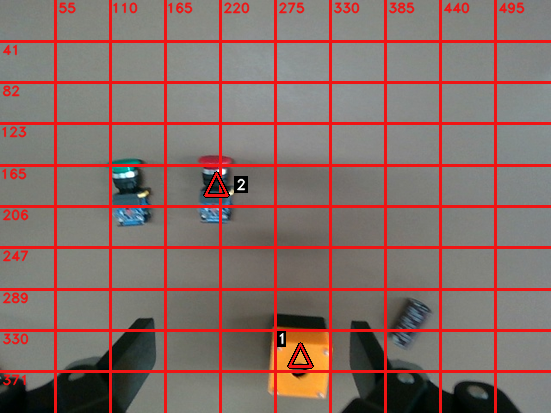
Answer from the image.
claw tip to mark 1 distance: 27.5 centimetres.
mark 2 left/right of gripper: Left.
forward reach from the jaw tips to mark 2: 23.7 centimetres.
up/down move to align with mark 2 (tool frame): 5.9 centimetres up.
